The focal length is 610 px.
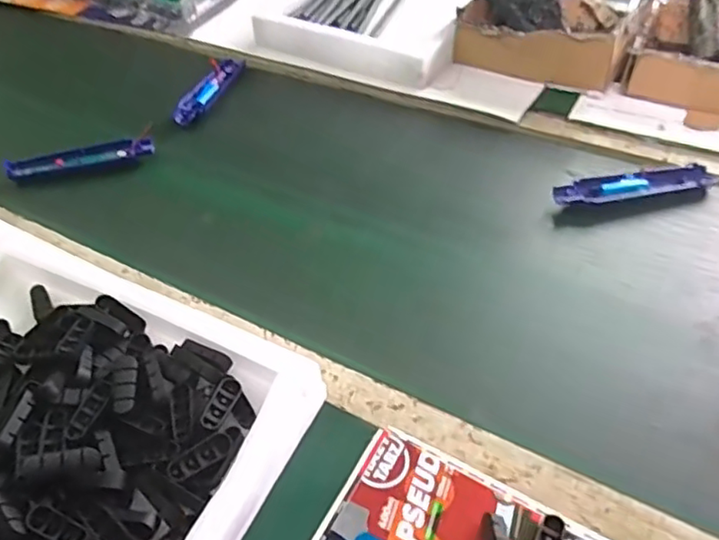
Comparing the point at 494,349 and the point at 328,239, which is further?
the point at 328,239

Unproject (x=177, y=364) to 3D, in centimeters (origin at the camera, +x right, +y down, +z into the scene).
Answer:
(-14.1, 7.4, 46.0)

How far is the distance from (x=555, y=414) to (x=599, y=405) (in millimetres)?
36

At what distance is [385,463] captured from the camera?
0.43 metres

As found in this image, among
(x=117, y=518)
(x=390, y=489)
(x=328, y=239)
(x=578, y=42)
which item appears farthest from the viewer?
(x=578, y=42)

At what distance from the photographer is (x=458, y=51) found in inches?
33.44

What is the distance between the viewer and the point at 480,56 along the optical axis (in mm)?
839

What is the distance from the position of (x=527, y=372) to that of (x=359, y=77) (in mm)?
498

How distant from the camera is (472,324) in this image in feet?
2.00

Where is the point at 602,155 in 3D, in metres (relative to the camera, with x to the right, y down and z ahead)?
(0.278, -0.131, 0.731)

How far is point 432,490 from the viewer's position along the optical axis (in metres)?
0.42

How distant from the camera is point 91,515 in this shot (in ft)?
1.20

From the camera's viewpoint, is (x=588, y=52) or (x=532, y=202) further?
(x=588, y=52)

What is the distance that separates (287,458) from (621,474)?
0.26m

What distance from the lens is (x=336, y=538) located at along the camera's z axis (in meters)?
0.40

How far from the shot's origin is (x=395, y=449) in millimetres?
438

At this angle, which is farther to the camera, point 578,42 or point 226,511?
point 578,42

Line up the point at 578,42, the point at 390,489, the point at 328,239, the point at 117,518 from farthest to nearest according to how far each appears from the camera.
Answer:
1. the point at 578,42
2. the point at 328,239
3. the point at 390,489
4. the point at 117,518

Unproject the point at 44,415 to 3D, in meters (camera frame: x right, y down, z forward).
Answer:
(-0.229, 0.106, 0.421)

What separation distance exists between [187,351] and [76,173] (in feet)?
1.25

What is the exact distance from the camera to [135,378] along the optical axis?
0.44m

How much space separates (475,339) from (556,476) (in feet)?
0.58

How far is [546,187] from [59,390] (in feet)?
1.73
